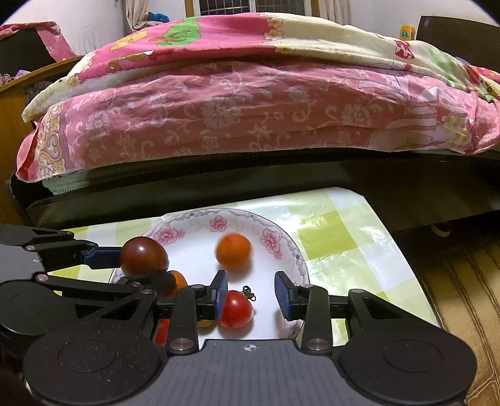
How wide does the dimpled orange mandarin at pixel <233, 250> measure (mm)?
Best guess: 33 mm.
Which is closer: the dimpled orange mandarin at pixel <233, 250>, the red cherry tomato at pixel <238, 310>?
The red cherry tomato is closest.
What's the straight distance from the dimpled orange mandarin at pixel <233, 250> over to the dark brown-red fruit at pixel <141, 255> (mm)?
Approximately 78 mm.
